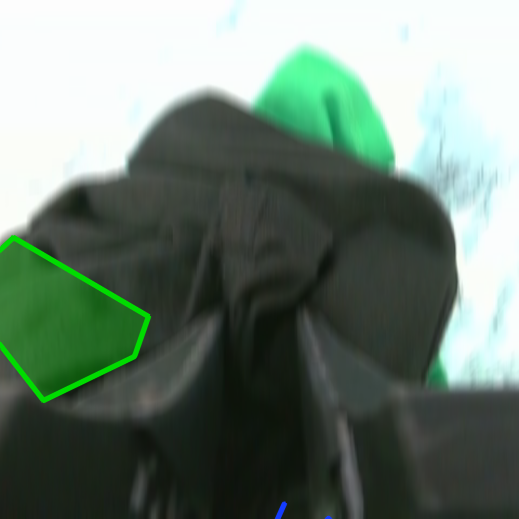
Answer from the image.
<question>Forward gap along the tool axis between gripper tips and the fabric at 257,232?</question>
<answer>6 millimeters</answer>
